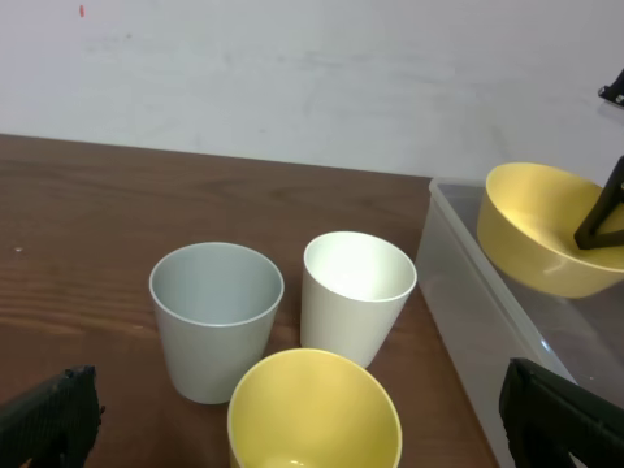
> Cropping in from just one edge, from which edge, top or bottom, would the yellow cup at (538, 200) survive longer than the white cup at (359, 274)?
Bottom.
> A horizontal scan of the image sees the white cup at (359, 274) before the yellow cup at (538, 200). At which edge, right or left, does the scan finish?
Right.
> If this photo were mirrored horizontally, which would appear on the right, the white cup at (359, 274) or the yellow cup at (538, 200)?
The white cup.
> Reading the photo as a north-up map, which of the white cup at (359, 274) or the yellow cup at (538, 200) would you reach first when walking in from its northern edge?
The yellow cup.
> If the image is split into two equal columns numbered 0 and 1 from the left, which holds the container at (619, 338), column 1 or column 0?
Column 1.
